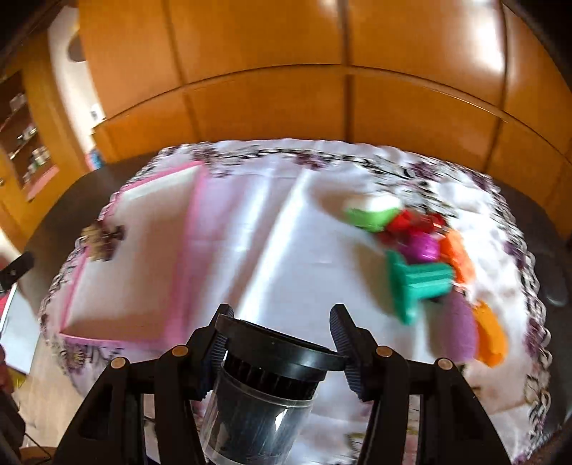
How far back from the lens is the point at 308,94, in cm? approx. 38 centimetres
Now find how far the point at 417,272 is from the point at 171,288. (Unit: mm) approx. 246 millimetres
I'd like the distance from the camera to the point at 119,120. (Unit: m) approx. 0.48 metres
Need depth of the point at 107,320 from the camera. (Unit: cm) approx. 19 centimetres
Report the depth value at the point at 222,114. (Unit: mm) approx. 450 millimetres
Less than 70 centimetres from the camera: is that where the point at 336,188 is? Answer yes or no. yes
